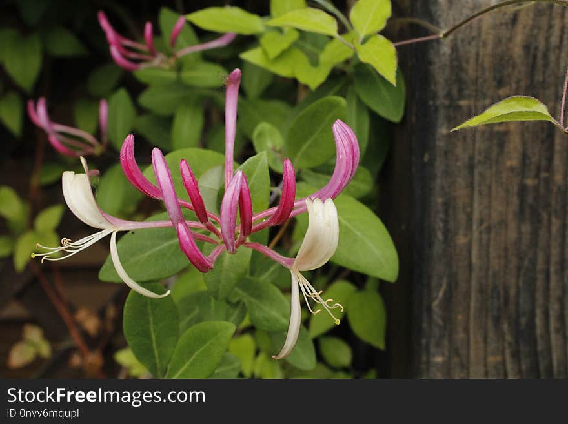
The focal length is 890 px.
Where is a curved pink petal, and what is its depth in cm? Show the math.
Location: (231, 122)
Edge pixels: (226, 187), (235, 70)
Size in the image = √((235 - 226)² + (187 - 70)²) = 117 px
Physical size ≈ 3.5 cm
Distance from the camera = focal length × physical size / size in the image = 890 × 3.5 / 117 = 26.6 cm
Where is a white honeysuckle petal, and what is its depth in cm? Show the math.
Location: (292, 321)
Edge pixels: (286, 355), (295, 272)
Size in the image = √((295 - 286)² + (355 - 272)²) = 83 px
Physical size ≈ 2.2 cm
Distance from the camera = focal length × physical size / size in the image = 890 × 2.2 / 83 = 23.6 cm
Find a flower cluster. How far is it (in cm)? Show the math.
Location: (228, 211)
Edge pixels: (66, 201), (337, 221)
Size in the image = √((337 - 66)² + (221 - 201)²) = 272 px
Physical size ≈ 7.3 cm
Distance from the camera = focal length × physical size / size in the image = 890 × 7.3 / 272 = 23.9 cm
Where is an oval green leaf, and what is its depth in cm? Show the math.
Location: (511, 112)
Edge pixels: (452, 130), (547, 108)
Size in the image = √((547 - 452)² + (130 - 108)²) = 98 px
Physical size ≈ 2.6 cm
Distance from the camera = focal length × physical size / size in the image = 890 × 2.6 / 98 = 23.6 cm
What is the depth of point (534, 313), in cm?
31.1
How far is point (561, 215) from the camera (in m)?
0.306
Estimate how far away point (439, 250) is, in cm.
30.9
